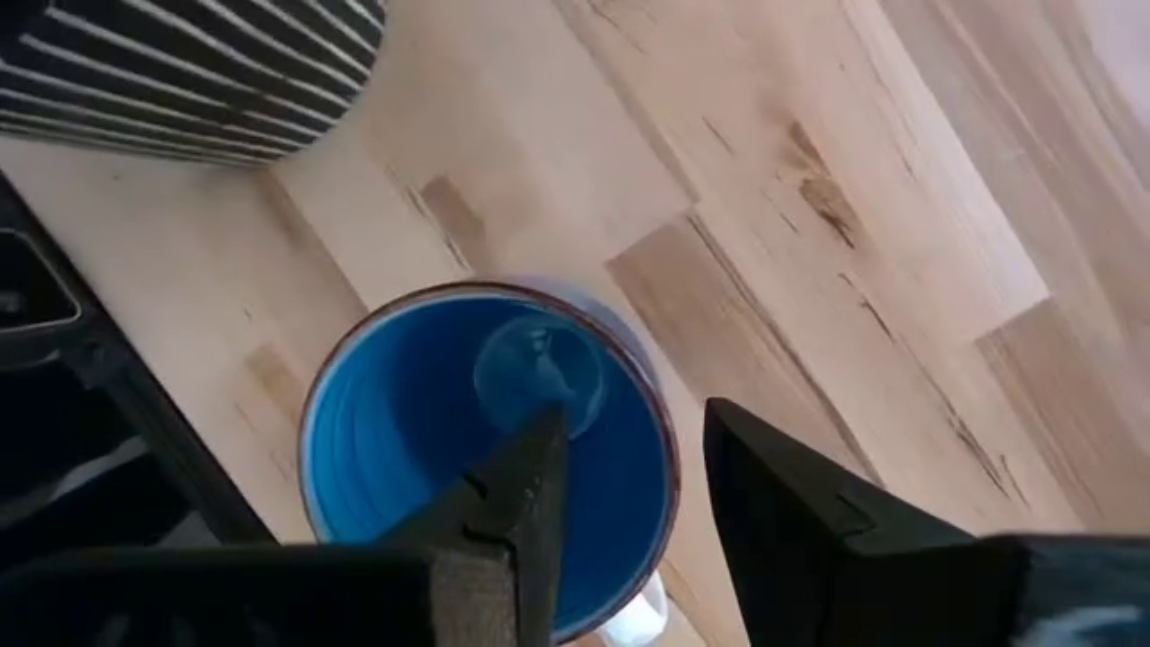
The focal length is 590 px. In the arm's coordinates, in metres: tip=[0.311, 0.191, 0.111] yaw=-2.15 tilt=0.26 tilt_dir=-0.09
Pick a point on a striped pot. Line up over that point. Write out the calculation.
Striped pot: at (212, 81)
Going straight down, the gripper lands at: (642, 406)
Offset right in the image: about -0.117 m
Offset up in the image: about 0.077 m
Image right, in the arm's axes = (cos(yaw), sin(yaw)) = (cos(-2.15), sin(-2.15)) = (-0.547, -0.837)
Image up, in the arm's axes = (-sin(yaw), cos(yaw)) = (0.837, -0.547)
Move = offset right * image right + offset up * image up = -0.117 * (-0.547, -0.837) + 0.077 * (0.837, -0.547) = (0.128, 0.056) m
Target = tip + move = (0.311, 0.191) + (0.128, 0.056) = (0.439, 0.247) m
Length of the move = sqrt(0.128^2 + 0.056^2) = 0.140 m
Lined up already (within 0.02 m)? 0.140 >= 0.02, so no
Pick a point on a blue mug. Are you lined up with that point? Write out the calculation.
Blue mug: at (473, 351)
Going straight down, the gripper lands at: (642, 406)
Offset right in the image: about -0.066 m
Offset up in the image: about -0.005 m (as if seen from straight overhead; perspective puts the point's pixel above the landing spot)
Image right, in the arm's axes = (cos(yaw), sin(yaw)) = (cos(-2.15), sin(-2.15)) = (-0.547, -0.837)
Image up, in the arm's axes = (-sin(yaw), cos(yaw)) = (0.837, -0.547)
Move = offset right * image right + offset up * image up = -0.066 * (-0.547, -0.837) + (-0.005) * (0.837, -0.547) = (0.032, 0.058) m
Target = tip + move = (0.311, 0.191) + (0.032, 0.058) = (0.343, 0.249) m
Length of the move = sqrt(0.032^2 + 0.058^2) = 0.066 m
Lined up (within 0.02 m)? 0.066 >= 0.02, so no
